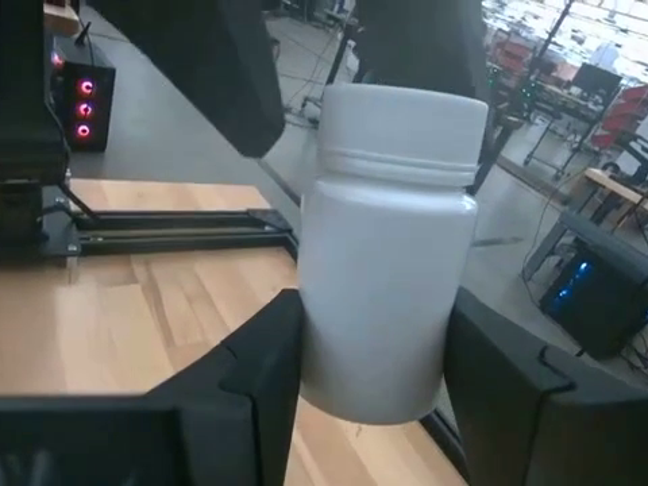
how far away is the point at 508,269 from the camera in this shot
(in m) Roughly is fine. 3.16 m.
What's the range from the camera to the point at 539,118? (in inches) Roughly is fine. 158 in.
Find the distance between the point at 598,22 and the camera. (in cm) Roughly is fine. 363 cm.
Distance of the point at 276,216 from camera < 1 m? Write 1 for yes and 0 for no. 1
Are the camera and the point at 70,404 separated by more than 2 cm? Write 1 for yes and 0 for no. 1
